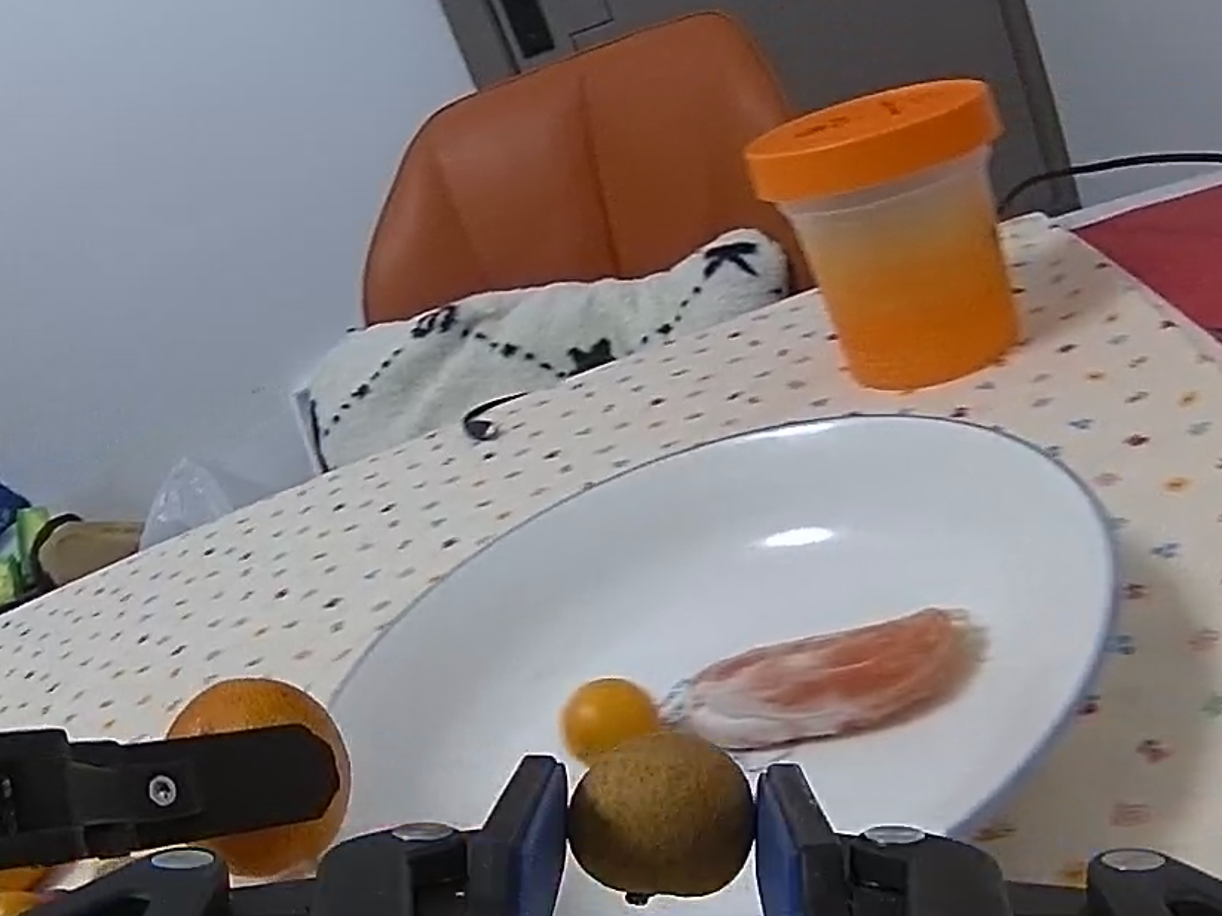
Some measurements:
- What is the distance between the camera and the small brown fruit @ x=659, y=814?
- Around 12.6 cm
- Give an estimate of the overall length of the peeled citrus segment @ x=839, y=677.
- Around 8.0 cm
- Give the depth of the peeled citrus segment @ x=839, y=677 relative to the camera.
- Around 25.2 cm
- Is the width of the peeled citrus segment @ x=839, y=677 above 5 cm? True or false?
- False
